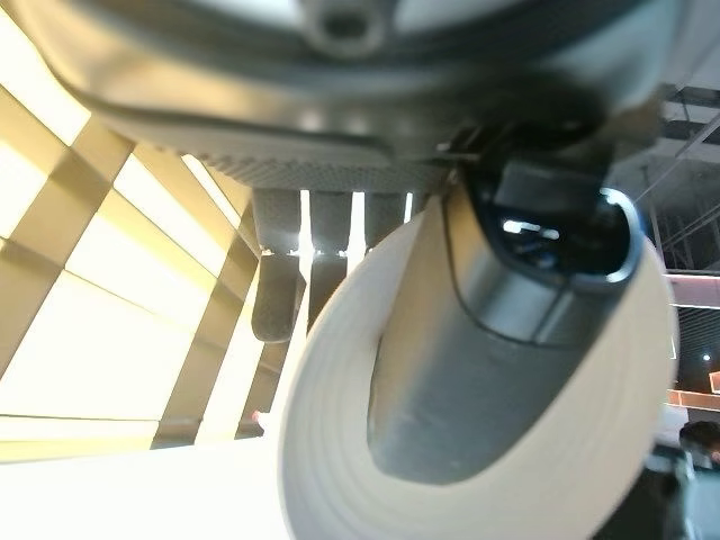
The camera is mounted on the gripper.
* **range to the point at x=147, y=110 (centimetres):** 6.7
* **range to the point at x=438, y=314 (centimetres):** 6.8
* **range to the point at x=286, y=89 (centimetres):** 6.1
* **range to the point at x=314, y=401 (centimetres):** 10.2
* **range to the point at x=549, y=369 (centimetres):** 6.5
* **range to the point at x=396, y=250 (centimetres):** 9.3
